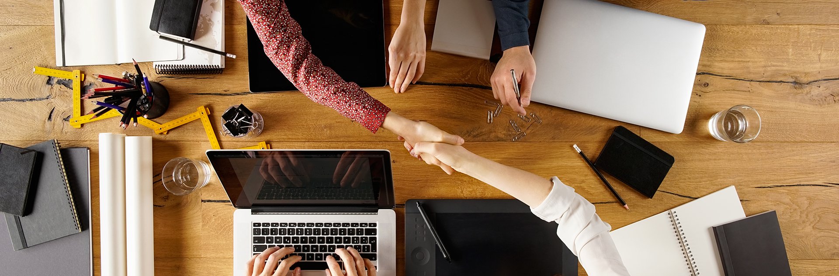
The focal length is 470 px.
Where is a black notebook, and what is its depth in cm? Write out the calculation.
Location: (46, 203)
Endpoints: (35, 244), (57, 141)
Apparent size = sqrt((57 - 35)^2 + (244 - 141)^2) = 105 px
Physical size ≈ 23.4 cm
Distance = focal length * physical size / apparent size = 470 * 23.4 / 105 = 104.7 cm
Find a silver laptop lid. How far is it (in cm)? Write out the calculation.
Location: (305, 178)
Endpoints: (216, 174), (391, 180)
Apparent size = sqrt((391 - 216)^2 + (180 - 174)^2) = 175 px
Physical size ≈ 35.0 cm
Distance = focal length * physical size / apparent size = 470 * 35.0 / 175 = 94.0 cm
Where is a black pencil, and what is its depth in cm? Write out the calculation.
Location: (197, 47)
Endpoints: (157, 36), (235, 57)
Apparent size = sqrt((235 - 157)^2 + (57 - 36)^2) = 81 px
Physical size ≈ 17.2 cm
Distance = focal length * physical size / apparent size = 470 * 17.2 / 81 = 99.8 cm
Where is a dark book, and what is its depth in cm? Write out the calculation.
Location: (634, 161)
Endpoints: (605, 145), (663, 178)
Apparent size = sqrt((663 - 605)^2 + (178 - 145)^2) = 67 px
Physical size ≈ 14.5 cm
Distance = focal length * physical size / apparent size = 470 * 14.5 / 67 = 101.7 cm
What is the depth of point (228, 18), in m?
1.038
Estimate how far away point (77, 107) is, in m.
1.054
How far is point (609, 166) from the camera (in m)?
1.015
